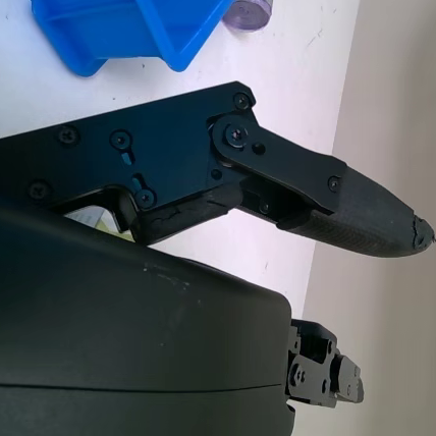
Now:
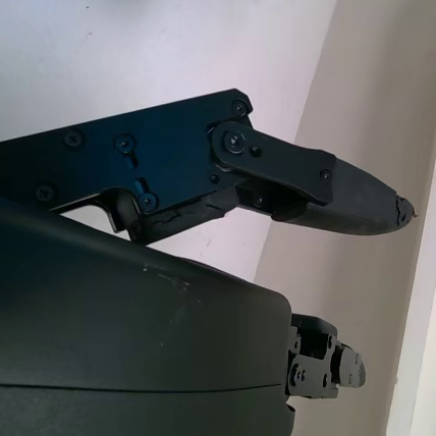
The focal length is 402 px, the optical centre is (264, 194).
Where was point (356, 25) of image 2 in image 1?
[375, 59]
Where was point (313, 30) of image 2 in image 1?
[333, 70]
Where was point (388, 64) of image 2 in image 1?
[413, 92]
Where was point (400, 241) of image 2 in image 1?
out of view
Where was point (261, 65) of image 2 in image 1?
[285, 114]
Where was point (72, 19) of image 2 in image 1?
[103, 109]
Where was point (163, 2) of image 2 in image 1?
[185, 75]
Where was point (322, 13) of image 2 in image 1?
[340, 53]
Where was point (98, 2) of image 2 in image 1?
[125, 88]
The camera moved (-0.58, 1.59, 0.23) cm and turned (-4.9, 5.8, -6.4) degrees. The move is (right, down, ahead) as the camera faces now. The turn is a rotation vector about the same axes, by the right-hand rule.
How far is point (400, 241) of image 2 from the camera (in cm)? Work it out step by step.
In image 1: out of view, so can't triangulate
Depth by eye: about 52.3 cm
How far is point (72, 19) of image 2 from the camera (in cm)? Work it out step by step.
In image 1: (103, 109)
Lens distortion: small
With the camera's turn undone = (103, 109) rotated by (4.9, -5.8, 6.4) degrees = (62, 46)
Shift in y = 46 - 19 = 27 px
Pixels from centre = 46 - 194 = -148 px
Depth = (focal length * move down - pixels from centre * move ahead) / shift = (402 * 1.59 - (-148) * 0.23) / 27 = (639.18 - (-34.04)) / 27 = 673.22 / 27 = 24.9 cm
